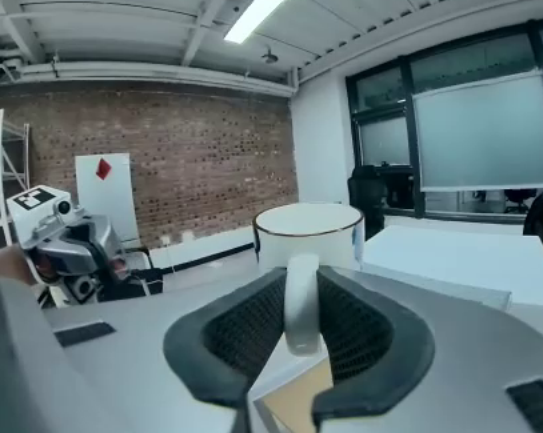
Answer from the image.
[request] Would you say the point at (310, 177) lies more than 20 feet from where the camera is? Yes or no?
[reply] no
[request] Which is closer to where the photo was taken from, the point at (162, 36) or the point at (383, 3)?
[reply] Looks like the point at (383, 3).
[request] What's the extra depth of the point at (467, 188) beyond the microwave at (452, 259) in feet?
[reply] Estimated 4.7 feet.
